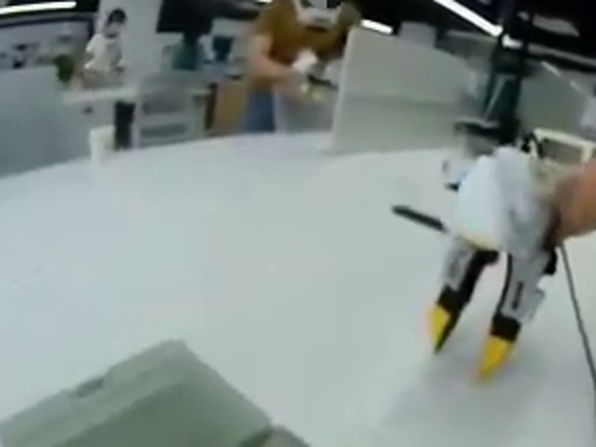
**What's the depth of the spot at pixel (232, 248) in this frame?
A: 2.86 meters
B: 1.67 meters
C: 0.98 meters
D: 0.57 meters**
D

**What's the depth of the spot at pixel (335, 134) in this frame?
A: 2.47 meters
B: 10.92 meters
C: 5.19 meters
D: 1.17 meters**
D

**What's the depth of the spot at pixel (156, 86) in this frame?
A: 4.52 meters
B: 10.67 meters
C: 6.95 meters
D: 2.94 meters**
D

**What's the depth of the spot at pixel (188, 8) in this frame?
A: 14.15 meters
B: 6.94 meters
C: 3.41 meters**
C

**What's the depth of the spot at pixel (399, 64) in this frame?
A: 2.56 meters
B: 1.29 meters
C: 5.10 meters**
B

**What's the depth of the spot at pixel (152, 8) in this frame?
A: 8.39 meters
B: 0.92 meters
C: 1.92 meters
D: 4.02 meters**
D

